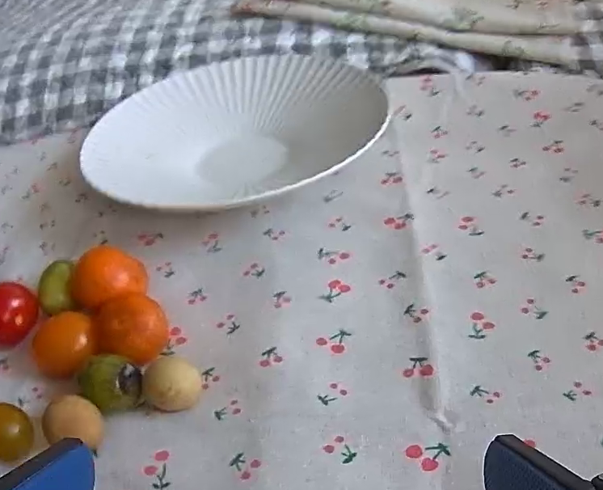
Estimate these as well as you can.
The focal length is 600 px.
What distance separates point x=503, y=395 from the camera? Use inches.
9.8 in
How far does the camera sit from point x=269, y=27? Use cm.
52.7 cm
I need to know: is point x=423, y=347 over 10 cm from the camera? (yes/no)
Yes
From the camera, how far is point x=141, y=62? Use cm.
52.2 cm
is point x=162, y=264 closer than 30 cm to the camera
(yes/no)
No
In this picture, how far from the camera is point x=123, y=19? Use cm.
58.1 cm
